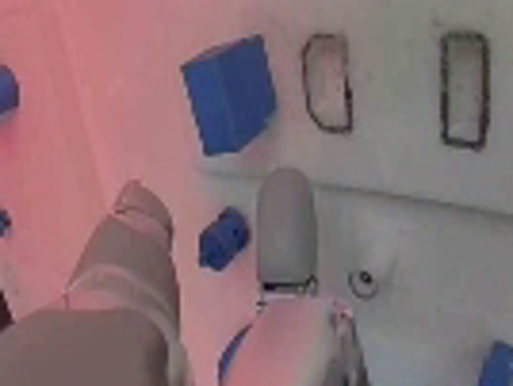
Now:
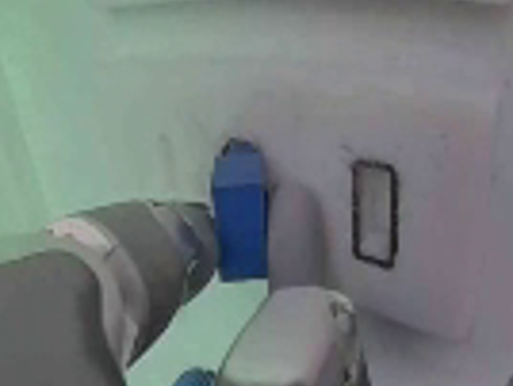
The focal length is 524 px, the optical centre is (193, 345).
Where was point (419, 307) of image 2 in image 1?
[509, 190]
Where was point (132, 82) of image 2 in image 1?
out of view
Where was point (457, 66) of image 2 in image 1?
out of view
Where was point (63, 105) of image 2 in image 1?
[124, 43]
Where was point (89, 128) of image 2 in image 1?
[153, 61]
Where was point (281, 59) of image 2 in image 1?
out of view
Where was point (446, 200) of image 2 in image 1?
out of view
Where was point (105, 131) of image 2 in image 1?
[171, 60]
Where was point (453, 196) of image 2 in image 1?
out of view
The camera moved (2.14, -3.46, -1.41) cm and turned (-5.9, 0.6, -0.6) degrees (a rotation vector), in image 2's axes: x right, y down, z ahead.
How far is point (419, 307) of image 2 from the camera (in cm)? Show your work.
Match in image 1: (509, 190)
Lens distortion: too large to triangulate
Depth by eye ≈ 12.7 cm
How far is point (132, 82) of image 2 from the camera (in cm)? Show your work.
Match in image 1: out of view, so can't triangulate
Depth by eye ≈ 14.8 cm
